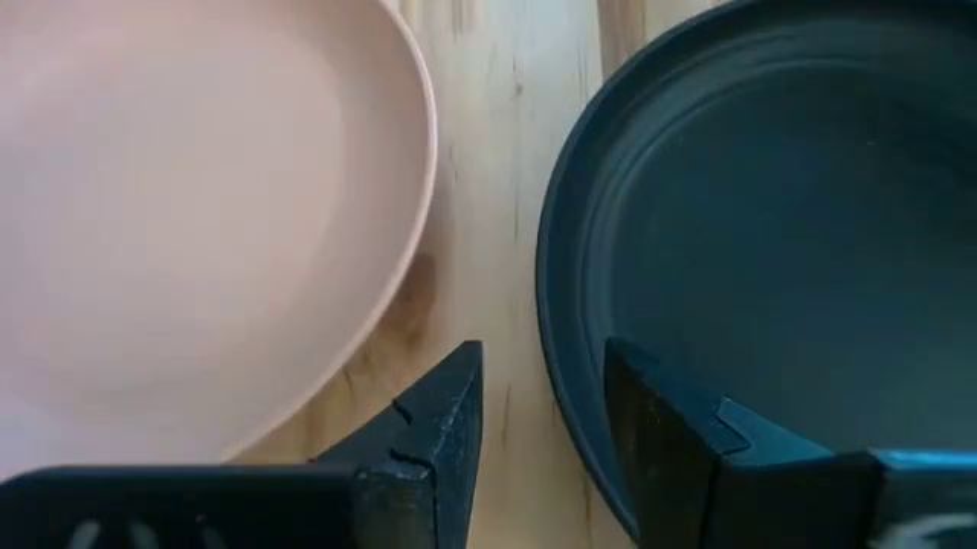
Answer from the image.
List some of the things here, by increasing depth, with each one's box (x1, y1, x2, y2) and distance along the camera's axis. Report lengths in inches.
1. black plate: [537, 0, 977, 535], 6.2 in
2. pink plate: [0, 0, 437, 479], 6.7 in

